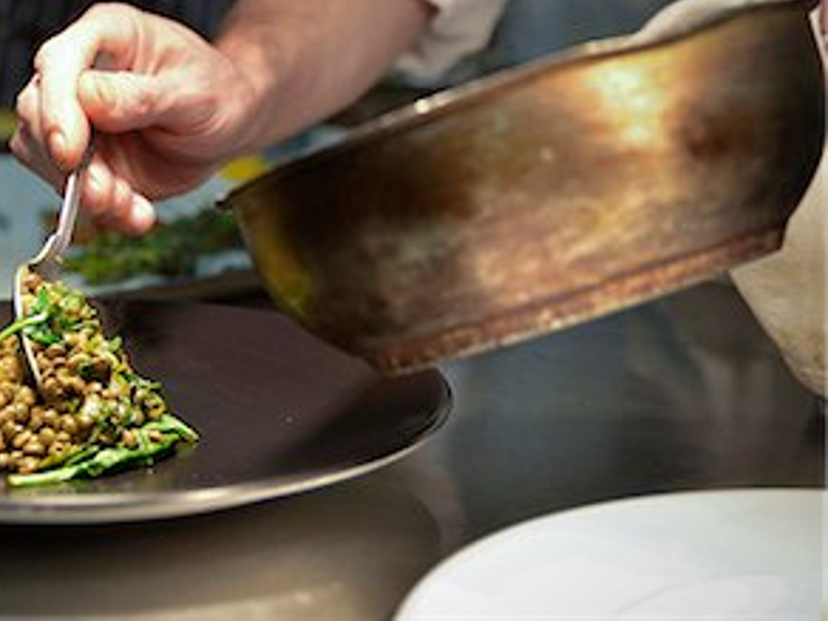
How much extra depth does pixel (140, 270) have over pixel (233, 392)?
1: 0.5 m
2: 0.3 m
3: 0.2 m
2
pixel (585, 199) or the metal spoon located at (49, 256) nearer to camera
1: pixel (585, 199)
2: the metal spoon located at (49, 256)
1
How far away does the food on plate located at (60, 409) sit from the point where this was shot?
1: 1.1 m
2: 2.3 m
1
